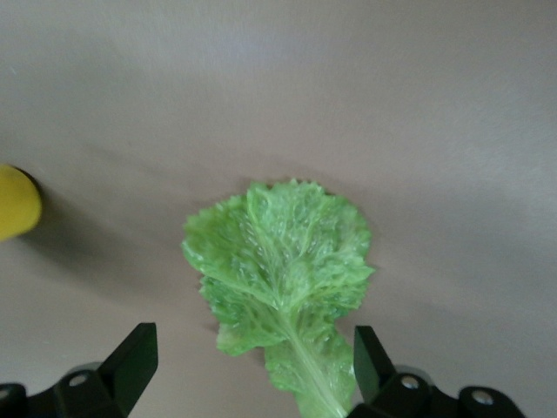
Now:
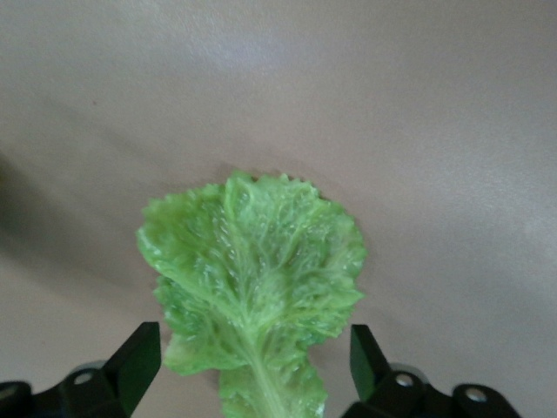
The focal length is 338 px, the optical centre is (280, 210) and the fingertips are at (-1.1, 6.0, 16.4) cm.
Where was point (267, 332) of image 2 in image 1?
[298, 311]
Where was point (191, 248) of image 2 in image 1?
[226, 251]
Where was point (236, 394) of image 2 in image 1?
[280, 365]
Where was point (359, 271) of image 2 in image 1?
[367, 250]
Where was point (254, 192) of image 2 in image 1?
[271, 197]
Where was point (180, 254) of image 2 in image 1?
[219, 257]
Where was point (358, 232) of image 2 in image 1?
[361, 218]
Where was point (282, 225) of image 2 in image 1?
[298, 222]
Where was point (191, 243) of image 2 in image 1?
[225, 247]
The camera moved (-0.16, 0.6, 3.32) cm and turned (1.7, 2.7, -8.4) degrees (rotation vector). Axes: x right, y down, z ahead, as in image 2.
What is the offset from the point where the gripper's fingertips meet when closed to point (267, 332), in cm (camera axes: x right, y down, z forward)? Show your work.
In image 1: (298, 311)
Lens distortion: small, but there's too little parallax to triangulate reliably
Estimated depth ~ 17.1 cm
Right of the camera = (x - centre x) * depth / focal length = (267 - 280) * 17.1 / 338 = -0.7 cm
Down from the camera = (y - centre y) * depth / focal length = (332 - 210) * 17.1 / 338 = 6.2 cm
Offset = (right, down, depth) - fingertips = (-0.7, 6.2, 17.1) - (-1.1, 6.0, 16.4) = (0.4, 0.2, 0.7) cm
Would the fingertips close on that exact spot? maybe
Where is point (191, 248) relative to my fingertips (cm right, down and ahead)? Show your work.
In image 1: (226, 251)
Lens distortion: small
Corrected for the turn = (226, 251) rotated by (-1.7, -2.7, 8.4) degrees = (203, 252)
Disparity in x = 203 - 191 = 12 px
Pixels from centre = 203 - 280 = -77 px
Depth = (focal length * move right - pixels from centre * move ahead) / disparity = (338 * (-0.16) - (-77) * 3.32) / 12 = (-54.08 - (-255.64)) / 12 = 201.56 / 12 = 16.8 cm
Right of the camera = (x - centre x) * depth / focal length = (191 - 280) * 16.8 / 338 = -4.4 cm
Down from the camera = (y - centre y) * depth / focal length = (248 - 210) * 16.8 / 338 = 1.9 cm
Offset = (right, down, depth) - fingertips = (-4.4, 1.9, 16.8) - (-1.1, 6.0, 16.4) = (-3.3, -4.1, 0.4) cm
Would the fingertips close on that exact spot? no
